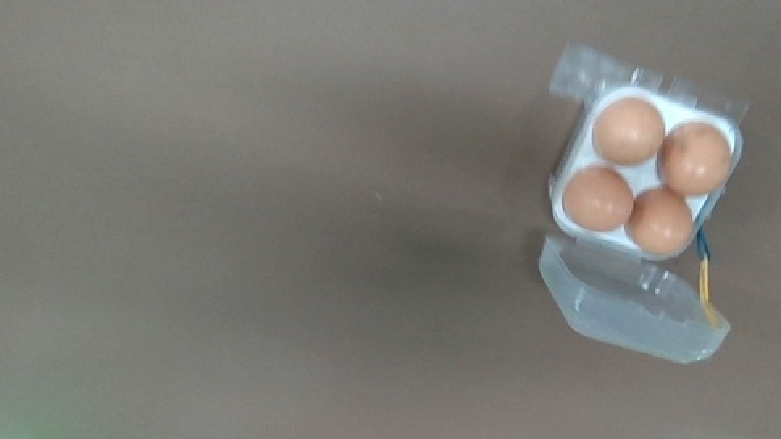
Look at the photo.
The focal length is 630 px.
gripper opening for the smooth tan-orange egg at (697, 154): 4.0 centimetres.
